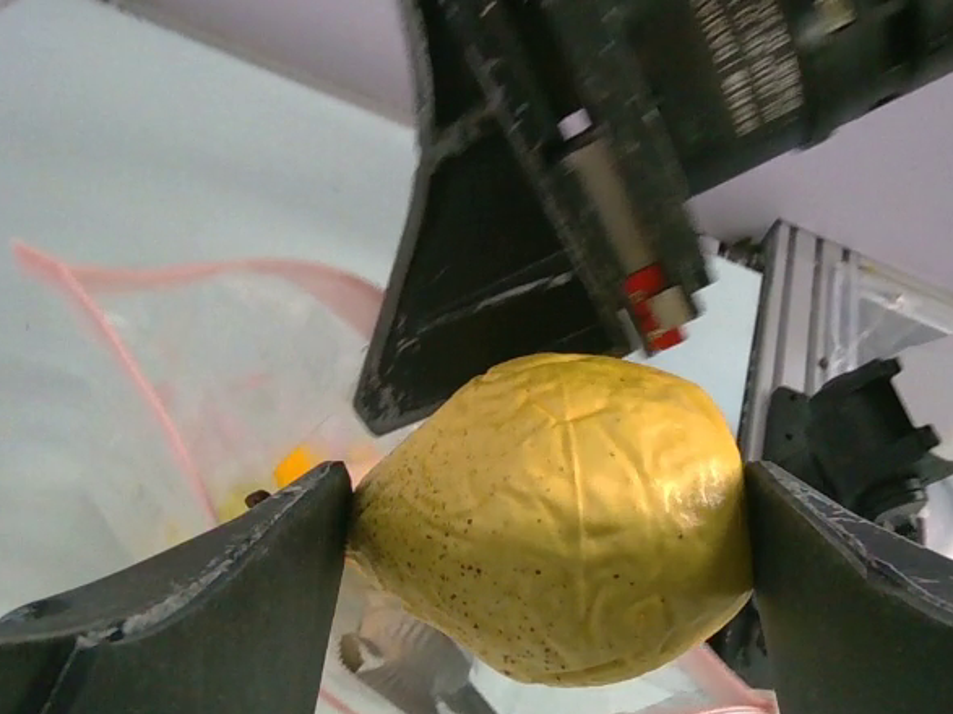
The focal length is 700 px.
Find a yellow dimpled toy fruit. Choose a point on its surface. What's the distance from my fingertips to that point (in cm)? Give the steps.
Where the fingertips would meet: pixel (554, 480), depth ≈ 14.9 cm
Yellow dimpled toy fruit: pixel (549, 528), depth ≈ 11.6 cm
Ahead = object depth - fingertip depth = 11.6 - 14.9 = -3.3 cm
Right of the fingertips ≈ 0.0 cm
Down from the fingertips ≈ 0.4 cm
Distance = √(ahead² + right² + down²) = √((-3.3)² + 0.0² + 0.4²) = 3.3 cm
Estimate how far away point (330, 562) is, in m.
0.12
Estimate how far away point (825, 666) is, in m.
0.10
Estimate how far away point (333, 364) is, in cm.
49.5
